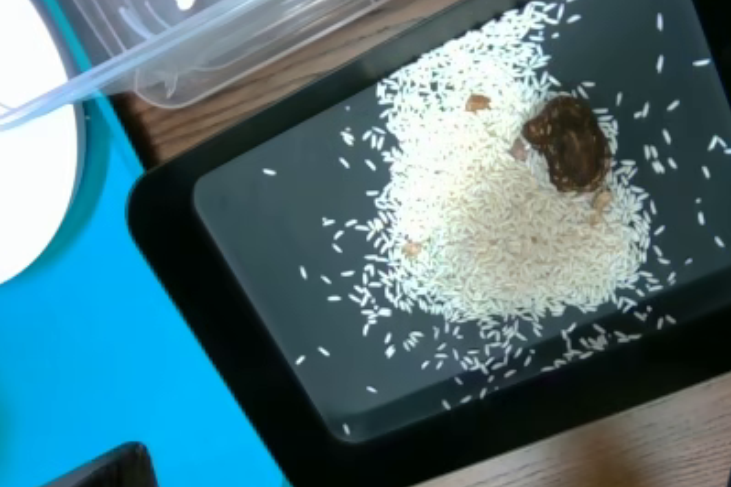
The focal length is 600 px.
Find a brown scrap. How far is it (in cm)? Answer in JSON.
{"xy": [565, 141], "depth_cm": 25.4}
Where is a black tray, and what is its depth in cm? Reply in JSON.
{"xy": [253, 354], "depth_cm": 30.6}
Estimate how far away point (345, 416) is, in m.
0.326
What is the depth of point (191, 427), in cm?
33.6
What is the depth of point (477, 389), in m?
0.313
